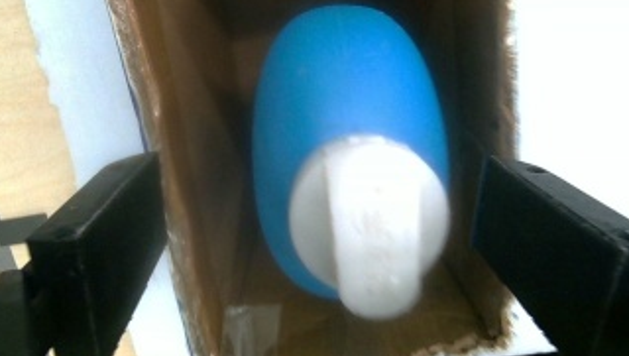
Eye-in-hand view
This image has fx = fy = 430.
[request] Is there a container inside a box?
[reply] Yes, a container is sitting inside a box.
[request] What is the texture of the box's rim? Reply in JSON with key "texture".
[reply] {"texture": "rough"}
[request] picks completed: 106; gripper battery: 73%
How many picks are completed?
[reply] 106 picks have been completed.
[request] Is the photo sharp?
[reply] No, the photo looks soft and somewhat blurry.
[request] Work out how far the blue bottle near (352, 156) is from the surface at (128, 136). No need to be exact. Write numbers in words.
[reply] twenty-four centimetres
